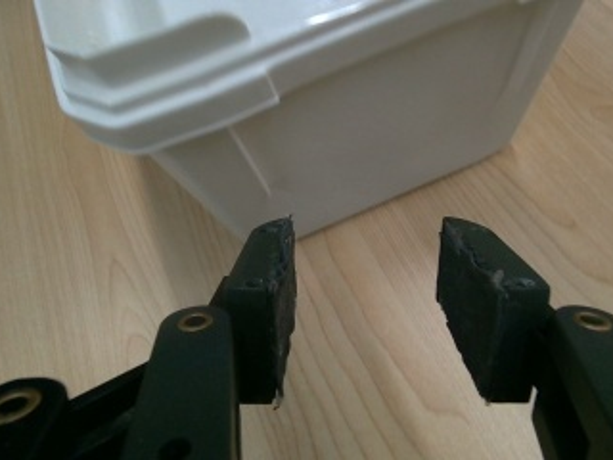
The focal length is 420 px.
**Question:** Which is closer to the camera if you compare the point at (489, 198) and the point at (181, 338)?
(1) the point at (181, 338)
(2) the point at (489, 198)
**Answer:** (1) the point at (181, 338)

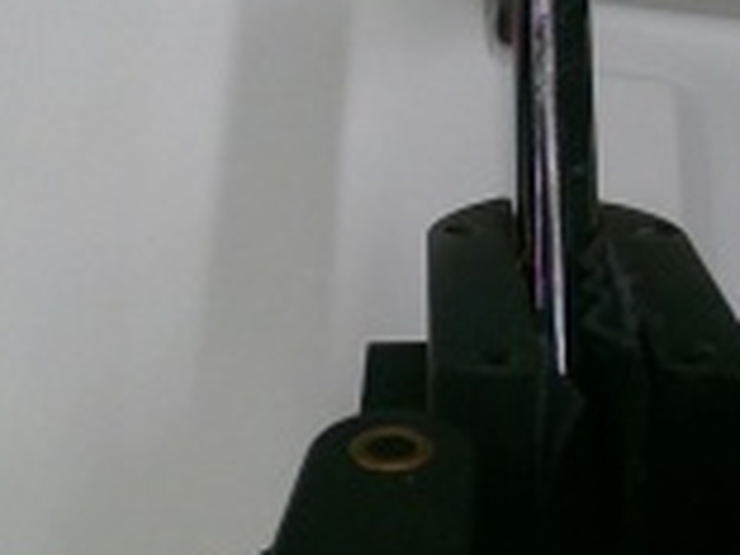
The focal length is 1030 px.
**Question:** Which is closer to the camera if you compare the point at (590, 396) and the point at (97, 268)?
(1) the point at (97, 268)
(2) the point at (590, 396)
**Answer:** (2) the point at (590, 396)

